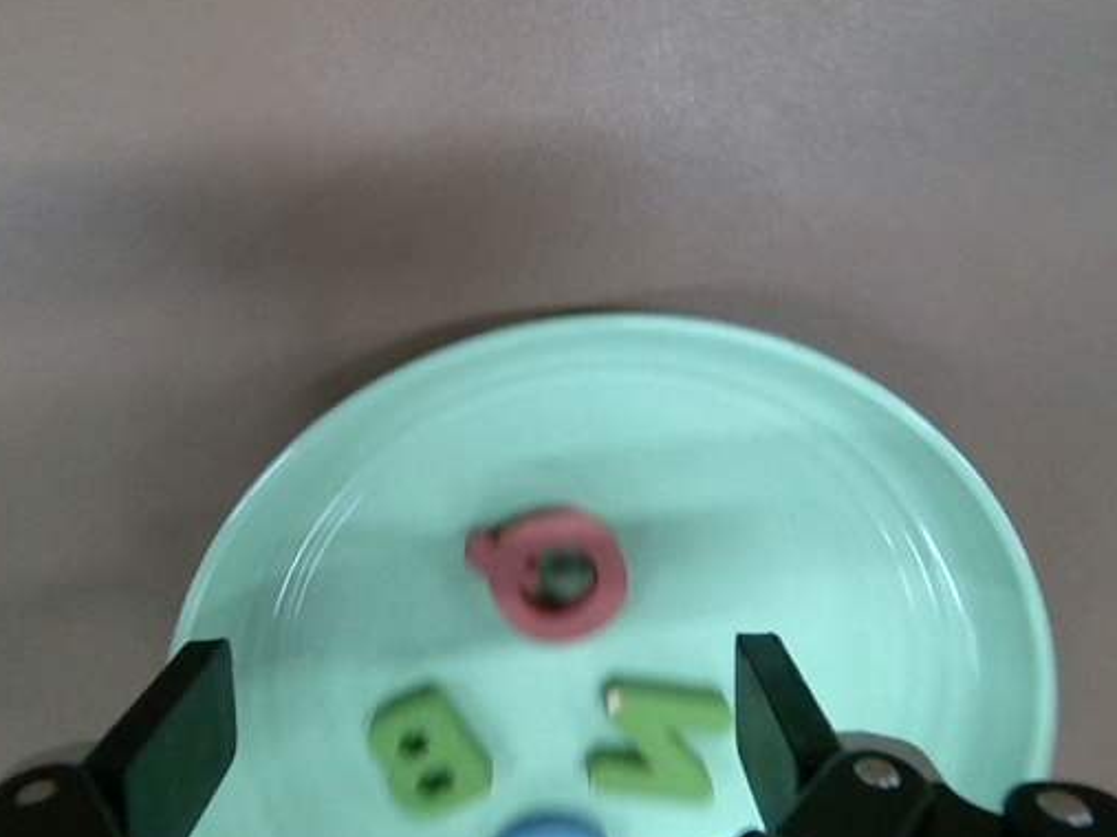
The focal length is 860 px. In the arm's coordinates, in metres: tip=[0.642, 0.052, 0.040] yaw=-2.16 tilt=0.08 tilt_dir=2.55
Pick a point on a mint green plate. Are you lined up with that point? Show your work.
Mint green plate: at (778, 496)
Where the gripper would land: (491, 571)
Offset right in the image ≈ 0.067 m
Offset up in the image ≈ 0.015 m
Image right, in the arm's axes = (cos(yaw), sin(yaw)) = (cos(-2.16), sin(-2.16)) = (-0.556, -0.831)
Image up, in the arm's axes = (-sin(yaw), cos(yaw)) = (0.831, -0.556)
Move = offset right * image right + offset up * image up = 0.067 * (-0.556, -0.831) + 0.015 * (0.831, -0.556) = (-0.025, -0.064) m
Target = tip + move = (0.642, 0.052) + (-0.025, -0.064) = (0.617, -0.012) m
Length of the move = sqrt((-0.025)^2 + (-0.064)^2) = 0.069 m
Lined up (within 0.02 m)? 0.069 >= 0.02, so no
